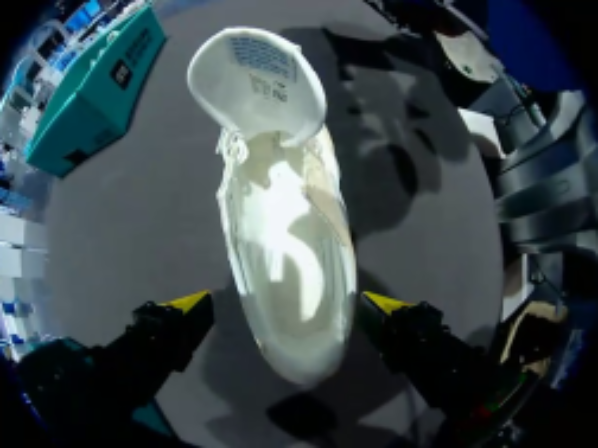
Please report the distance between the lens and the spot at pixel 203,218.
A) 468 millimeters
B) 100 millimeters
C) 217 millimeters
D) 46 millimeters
C)
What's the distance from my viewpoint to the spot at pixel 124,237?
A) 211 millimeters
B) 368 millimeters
A)
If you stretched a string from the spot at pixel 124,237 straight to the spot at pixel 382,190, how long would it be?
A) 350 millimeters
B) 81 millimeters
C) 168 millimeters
A)
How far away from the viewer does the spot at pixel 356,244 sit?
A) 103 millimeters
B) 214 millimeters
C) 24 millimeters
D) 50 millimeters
B)
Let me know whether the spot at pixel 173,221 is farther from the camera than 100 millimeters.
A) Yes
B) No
A)
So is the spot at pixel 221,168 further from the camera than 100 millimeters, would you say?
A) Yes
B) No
A)
